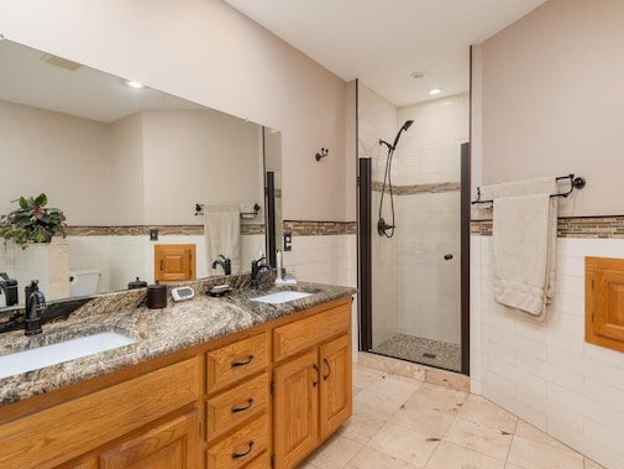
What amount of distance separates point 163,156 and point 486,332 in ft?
8.05

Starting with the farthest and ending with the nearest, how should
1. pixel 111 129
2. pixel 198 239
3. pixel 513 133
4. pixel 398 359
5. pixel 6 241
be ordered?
1. pixel 398 359
2. pixel 513 133
3. pixel 198 239
4. pixel 111 129
5. pixel 6 241

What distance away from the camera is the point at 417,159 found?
380 cm

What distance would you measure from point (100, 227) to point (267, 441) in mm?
1228

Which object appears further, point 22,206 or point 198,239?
point 198,239

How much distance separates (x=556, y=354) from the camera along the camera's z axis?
223 centimetres

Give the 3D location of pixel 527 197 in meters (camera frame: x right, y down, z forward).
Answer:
(1.30, -0.23, 2.27)

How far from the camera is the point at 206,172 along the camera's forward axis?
2023 millimetres

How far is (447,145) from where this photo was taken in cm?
363

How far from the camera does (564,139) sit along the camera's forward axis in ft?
7.12

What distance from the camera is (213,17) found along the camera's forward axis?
198 cm

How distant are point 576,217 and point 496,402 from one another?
1377mm

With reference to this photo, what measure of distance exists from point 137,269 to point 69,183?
49cm

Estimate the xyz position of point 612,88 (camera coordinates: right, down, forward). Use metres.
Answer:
(1.55, -0.76, 1.96)

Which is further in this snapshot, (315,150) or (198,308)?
(315,150)

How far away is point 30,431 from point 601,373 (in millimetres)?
2530

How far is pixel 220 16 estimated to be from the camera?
2026mm

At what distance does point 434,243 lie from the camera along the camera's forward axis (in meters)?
3.73

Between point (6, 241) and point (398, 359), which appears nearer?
point (6, 241)

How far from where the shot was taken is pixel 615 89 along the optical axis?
6.36ft

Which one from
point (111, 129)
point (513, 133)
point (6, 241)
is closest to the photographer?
point (6, 241)

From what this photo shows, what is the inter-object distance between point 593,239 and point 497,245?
0.52 meters

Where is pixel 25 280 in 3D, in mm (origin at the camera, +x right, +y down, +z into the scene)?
(-1114, 177, 1301)
